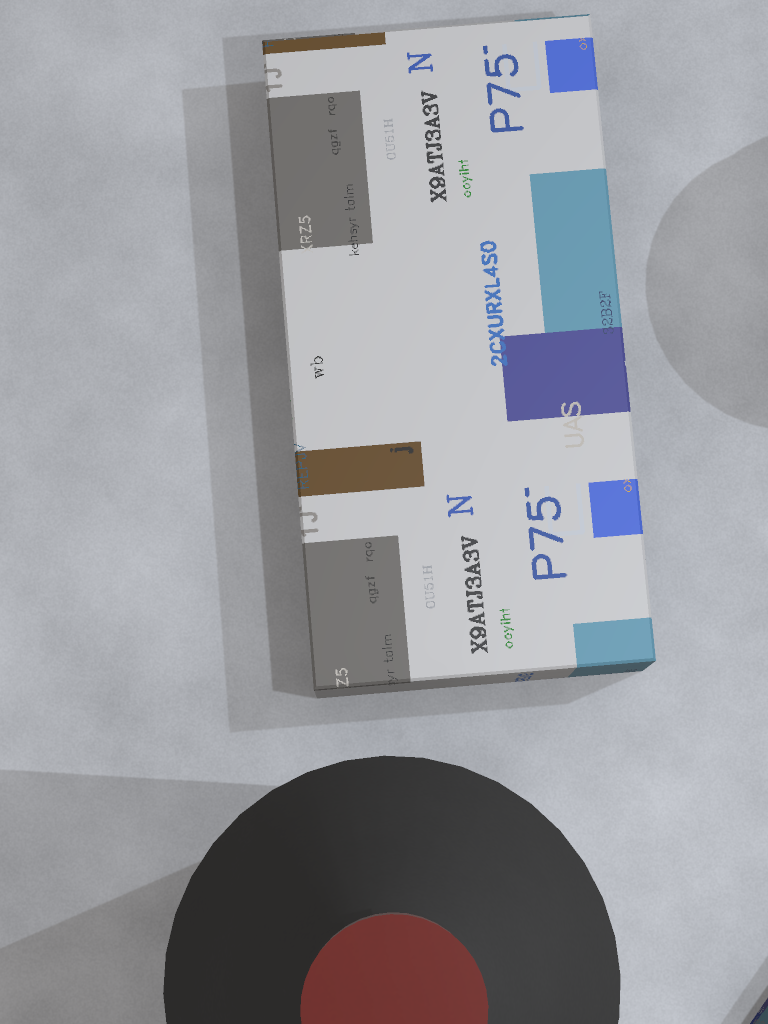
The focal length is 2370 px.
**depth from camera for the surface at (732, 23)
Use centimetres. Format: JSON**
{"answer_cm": 72.6}

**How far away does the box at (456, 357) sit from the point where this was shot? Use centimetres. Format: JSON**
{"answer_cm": 67.3}

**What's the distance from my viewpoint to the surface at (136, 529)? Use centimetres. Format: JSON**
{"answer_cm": 70.3}

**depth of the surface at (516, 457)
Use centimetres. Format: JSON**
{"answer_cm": 66.9}

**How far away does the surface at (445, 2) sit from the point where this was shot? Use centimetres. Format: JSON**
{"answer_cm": 72.7}

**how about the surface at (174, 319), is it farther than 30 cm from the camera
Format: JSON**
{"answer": true}

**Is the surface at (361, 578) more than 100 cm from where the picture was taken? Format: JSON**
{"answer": false}

